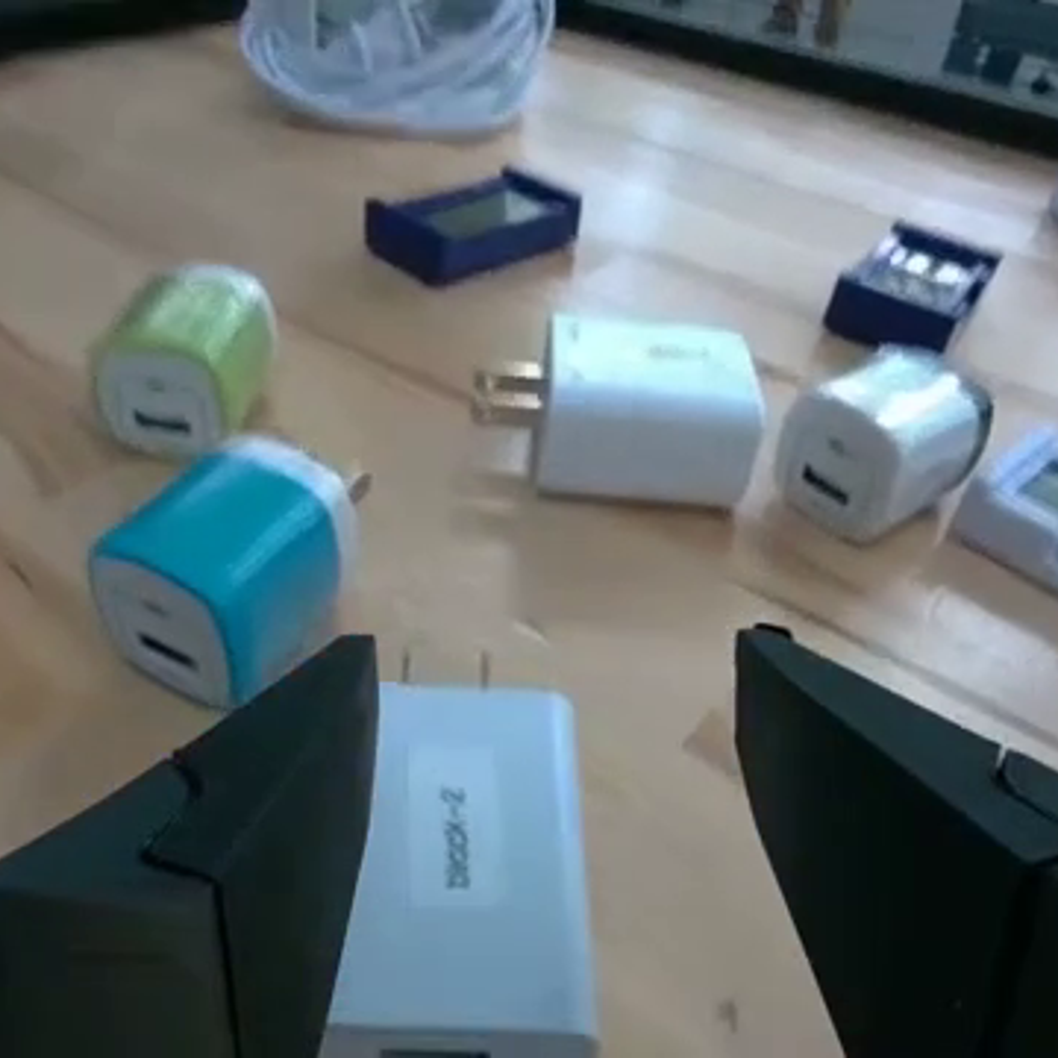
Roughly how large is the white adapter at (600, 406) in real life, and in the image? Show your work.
Physical size ~ 6.2 cm
Edges: (473, 395), (762, 422)
Size in the image = sqrt((762 - 473)**2 + (422 - 395)**2) = 290 px
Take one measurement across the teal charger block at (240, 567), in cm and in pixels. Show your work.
Physical size ~ 4.6 cm
Edges: (126, 659), (349, 481)
Size in the image = sqrt((349 - 126)**2 + (659 - 481)**2) = 285 px
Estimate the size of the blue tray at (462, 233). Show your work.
Physical size ~ 6.8 cm
Edges: (371, 251), (580, 201)
Size in the image = sqrt((580 - 371)**2 + (251 - 201)**2) = 215 px
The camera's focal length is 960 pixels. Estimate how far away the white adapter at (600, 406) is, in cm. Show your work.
Depth = focal length * physical size / size in the image = 960 * 6.2 / 290 = 20.5 cm
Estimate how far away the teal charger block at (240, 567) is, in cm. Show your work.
Depth = focal length * physical size / size in the image = 960 * 4.6 / 285 = 15.5 cm
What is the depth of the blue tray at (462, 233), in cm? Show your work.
Depth = focal length * physical size / size in the image = 960 * 6.8 / 215 = 30.4 cm
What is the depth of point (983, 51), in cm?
251.4
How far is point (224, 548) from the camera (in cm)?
14.6
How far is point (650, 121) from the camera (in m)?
0.425
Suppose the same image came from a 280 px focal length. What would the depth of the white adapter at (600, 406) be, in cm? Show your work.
Depth = focal length * physical size / size in the image = 280 * 6.2 / 290 = 6.0 cm
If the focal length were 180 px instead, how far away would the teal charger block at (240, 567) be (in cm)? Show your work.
Depth = focal length * physical size / size in the image = 180 * 4.6 / 285 = 2.9 cm
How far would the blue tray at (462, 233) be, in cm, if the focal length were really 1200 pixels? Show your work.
Depth = focal length * physical size / size in the image = 1200 * 6.8 / 215 = 38.0 cm
